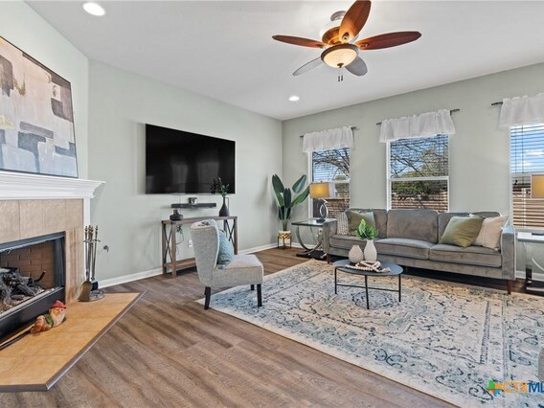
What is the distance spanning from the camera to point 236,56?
3.32 meters

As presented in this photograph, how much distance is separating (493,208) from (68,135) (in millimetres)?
5463

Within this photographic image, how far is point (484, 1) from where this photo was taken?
8.14 feet

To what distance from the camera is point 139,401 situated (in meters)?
1.53

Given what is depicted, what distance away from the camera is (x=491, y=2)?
249cm

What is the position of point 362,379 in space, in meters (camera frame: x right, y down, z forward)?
(0.56, 1.10, 1.76)

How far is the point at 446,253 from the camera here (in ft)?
11.7

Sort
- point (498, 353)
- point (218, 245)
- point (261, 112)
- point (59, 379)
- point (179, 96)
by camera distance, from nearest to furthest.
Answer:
point (59, 379)
point (498, 353)
point (218, 245)
point (179, 96)
point (261, 112)

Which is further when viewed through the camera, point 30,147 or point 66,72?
point 66,72

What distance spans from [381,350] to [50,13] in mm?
4018

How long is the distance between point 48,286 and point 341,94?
4.73 m

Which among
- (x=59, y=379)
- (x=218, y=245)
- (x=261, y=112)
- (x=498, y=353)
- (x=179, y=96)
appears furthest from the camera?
(x=261, y=112)

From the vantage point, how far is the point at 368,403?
1551 mm

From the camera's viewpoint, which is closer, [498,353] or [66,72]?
[498,353]

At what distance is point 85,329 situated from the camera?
6.98ft

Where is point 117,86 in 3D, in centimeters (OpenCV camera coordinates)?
(-204, -155, 355)

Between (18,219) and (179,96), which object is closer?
(18,219)

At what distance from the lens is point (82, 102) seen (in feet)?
10.3

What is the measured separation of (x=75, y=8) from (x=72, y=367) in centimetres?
292

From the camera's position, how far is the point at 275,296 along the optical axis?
3.13 meters

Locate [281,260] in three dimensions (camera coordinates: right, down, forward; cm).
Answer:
(15, 99, 492)

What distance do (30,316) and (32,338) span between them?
310 mm

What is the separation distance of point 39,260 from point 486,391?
3.57 m
